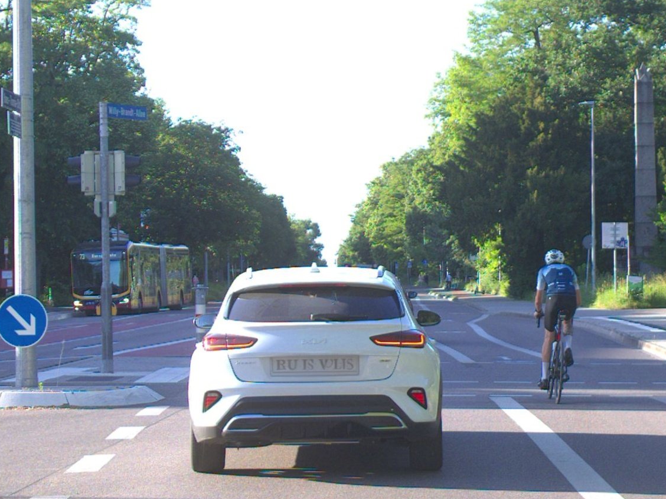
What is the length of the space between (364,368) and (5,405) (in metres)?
9.24

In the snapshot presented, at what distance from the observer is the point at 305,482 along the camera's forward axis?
45.3 feet

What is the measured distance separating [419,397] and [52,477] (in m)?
2.83

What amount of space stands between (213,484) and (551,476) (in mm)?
2374

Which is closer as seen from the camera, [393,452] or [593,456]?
[393,452]

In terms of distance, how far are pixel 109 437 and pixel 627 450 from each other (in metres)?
4.63

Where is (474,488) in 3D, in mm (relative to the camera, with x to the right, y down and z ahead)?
(941, 1574, 13392)

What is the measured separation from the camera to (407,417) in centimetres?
1339

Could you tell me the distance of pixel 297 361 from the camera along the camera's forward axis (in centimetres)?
1341

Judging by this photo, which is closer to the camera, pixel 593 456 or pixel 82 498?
pixel 82 498

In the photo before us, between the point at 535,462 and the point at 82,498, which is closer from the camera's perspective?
the point at 82,498

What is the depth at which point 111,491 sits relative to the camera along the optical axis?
13.4m

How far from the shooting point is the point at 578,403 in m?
21.6

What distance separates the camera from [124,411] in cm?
2090

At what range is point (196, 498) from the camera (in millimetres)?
12881

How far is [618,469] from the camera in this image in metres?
14.5

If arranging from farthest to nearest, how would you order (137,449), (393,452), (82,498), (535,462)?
(137,449), (535,462), (393,452), (82,498)

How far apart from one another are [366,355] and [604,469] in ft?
7.30

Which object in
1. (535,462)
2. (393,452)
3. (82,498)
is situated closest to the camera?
(82,498)

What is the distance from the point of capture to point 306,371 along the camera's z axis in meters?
13.4

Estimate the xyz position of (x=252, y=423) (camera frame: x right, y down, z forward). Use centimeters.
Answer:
(-53, 114, 1339)

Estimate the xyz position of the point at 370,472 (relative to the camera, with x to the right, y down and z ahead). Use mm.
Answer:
(266, 1573, 14300)

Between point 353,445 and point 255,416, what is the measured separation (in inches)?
27.4
